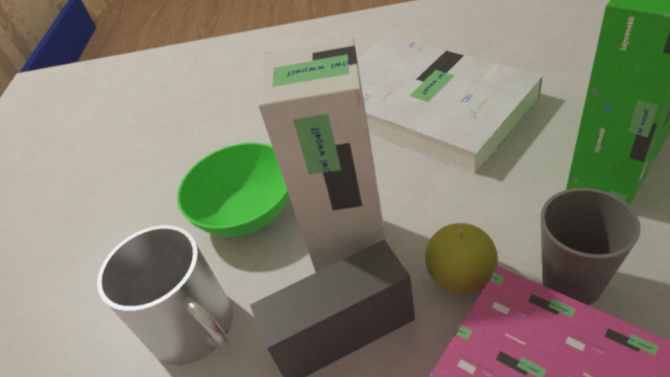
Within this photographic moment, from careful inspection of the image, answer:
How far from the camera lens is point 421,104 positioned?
62.5 centimetres

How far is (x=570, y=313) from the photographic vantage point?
382 millimetres

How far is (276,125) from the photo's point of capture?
37.1 cm

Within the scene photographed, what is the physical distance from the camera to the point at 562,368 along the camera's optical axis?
35.6cm

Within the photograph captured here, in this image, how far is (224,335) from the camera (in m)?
0.422

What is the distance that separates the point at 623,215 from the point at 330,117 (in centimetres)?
24.6

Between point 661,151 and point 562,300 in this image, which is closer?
point 562,300

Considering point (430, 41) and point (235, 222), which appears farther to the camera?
point (430, 41)

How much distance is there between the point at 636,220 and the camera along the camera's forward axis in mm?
397

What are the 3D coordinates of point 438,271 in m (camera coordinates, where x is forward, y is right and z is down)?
(0.450, 0.090, 0.072)

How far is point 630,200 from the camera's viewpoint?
1.628 feet

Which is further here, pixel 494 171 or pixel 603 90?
pixel 494 171

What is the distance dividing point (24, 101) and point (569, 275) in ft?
2.829

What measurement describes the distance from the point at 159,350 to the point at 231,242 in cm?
14.5

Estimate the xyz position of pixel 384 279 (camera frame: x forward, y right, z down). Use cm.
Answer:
(41.9, 4.0, 7.3)

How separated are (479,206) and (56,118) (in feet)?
2.147

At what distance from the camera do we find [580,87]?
0.647 m
